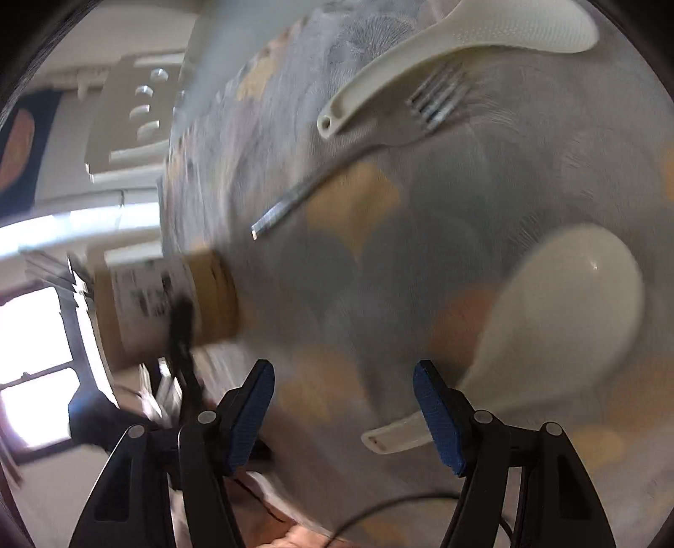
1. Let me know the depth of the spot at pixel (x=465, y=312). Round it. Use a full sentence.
From the lens, the spot at pixel (x=465, y=312) is about 10 centimeters away.
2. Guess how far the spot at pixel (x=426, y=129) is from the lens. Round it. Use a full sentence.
The camera sees the spot at pixel (x=426, y=129) at a depth of 9 centimeters.
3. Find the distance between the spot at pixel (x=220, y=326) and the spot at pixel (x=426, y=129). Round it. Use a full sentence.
A straight line from the spot at pixel (x=220, y=326) to the spot at pixel (x=426, y=129) would be 21 centimeters long.
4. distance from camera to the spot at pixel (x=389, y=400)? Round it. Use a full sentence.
The spot at pixel (x=389, y=400) is at a depth of 13 centimeters.
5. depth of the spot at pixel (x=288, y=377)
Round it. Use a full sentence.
The z-distance from the camera to the spot at pixel (x=288, y=377) is 18 centimeters.
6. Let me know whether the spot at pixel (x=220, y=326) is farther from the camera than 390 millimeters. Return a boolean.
false
